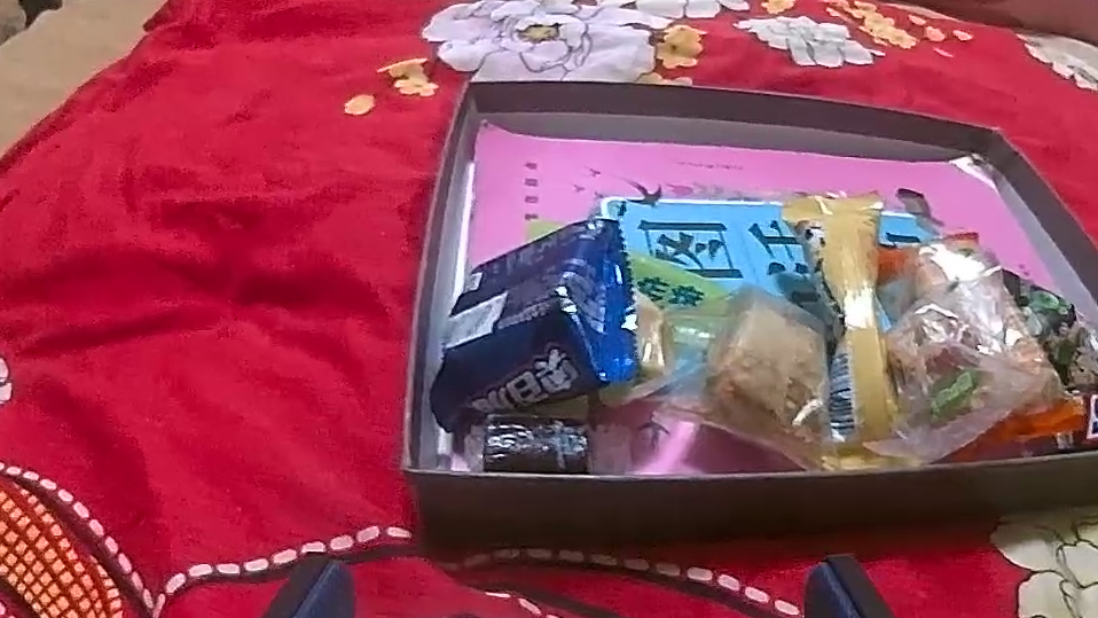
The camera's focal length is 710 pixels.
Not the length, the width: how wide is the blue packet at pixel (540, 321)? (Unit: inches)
2.2 inches
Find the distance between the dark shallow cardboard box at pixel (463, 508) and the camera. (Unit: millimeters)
184 millimeters
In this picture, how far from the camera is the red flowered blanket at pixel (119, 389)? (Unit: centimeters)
20.7 centimeters
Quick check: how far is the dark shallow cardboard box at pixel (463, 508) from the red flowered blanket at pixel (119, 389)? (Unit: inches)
5.3 inches
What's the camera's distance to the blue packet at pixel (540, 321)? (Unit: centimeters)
19.3 centimeters
